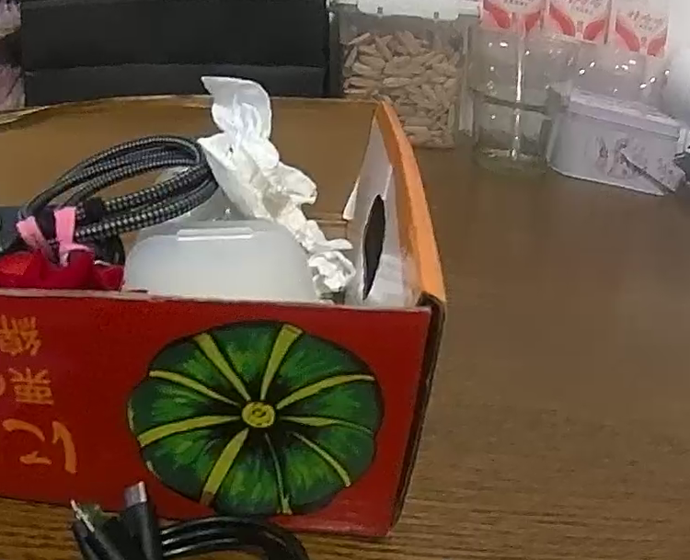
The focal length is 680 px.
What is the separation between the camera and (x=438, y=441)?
0.216 m

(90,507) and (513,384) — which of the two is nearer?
(90,507)

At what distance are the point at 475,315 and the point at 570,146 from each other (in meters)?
0.286

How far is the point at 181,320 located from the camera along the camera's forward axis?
141mm

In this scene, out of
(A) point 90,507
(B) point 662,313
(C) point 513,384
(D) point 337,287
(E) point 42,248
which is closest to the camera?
(A) point 90,507

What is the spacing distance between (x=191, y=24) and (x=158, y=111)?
0.671 feet

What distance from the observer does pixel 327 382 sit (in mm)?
148

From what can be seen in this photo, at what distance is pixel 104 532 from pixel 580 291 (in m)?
0.263

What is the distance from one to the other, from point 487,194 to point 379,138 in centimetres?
16.3

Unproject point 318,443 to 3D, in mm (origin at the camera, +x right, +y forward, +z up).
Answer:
(-6, 156, -38)

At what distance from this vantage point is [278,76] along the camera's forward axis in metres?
0.524

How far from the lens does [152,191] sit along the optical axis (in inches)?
9.48

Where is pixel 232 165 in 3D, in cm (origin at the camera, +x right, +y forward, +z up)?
(-4.0, 24.7, 4.2)

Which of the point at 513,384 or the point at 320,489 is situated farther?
the point at 513,384

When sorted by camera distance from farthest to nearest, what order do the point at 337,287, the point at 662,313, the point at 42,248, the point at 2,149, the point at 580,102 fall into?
1. the point at 580,102
2. the point at 2,149
3. the point at 662,313
4. the point at 337,287
5. the point at 42,248

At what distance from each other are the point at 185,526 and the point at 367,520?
0.047 metres

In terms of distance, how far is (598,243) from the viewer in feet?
1.306

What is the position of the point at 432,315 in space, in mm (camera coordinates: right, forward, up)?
(19, 147, -7)

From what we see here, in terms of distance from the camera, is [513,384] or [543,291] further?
[543,291]

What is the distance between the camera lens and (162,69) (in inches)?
20.65

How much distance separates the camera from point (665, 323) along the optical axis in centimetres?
31.3

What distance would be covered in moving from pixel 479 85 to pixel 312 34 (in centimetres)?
13.3

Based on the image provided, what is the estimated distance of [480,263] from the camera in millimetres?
349
